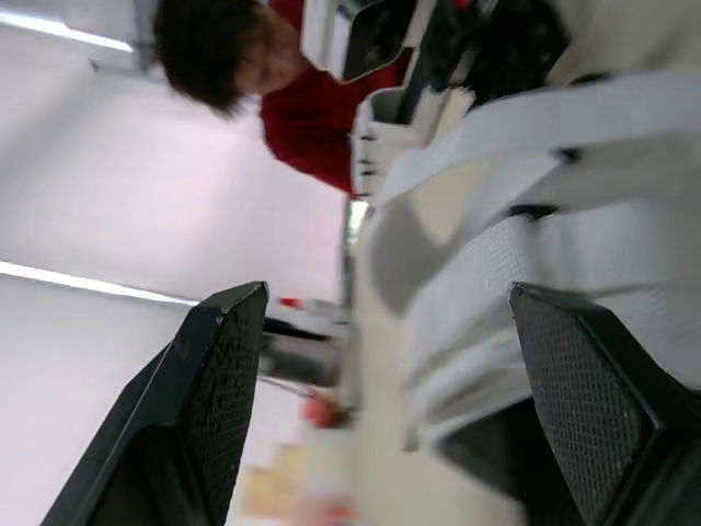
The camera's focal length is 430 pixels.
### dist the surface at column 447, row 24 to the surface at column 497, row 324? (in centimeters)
Around 15 cm, point to point.

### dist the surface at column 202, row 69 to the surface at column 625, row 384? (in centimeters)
Around 98 cm, point to point.

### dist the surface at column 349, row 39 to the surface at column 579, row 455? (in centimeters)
Around 17 cm, point to point.

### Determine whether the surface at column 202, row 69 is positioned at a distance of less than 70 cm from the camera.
No.

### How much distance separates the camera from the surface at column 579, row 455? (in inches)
Estimated at 3 in.

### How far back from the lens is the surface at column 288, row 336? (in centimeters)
About 75 cm from the camera.

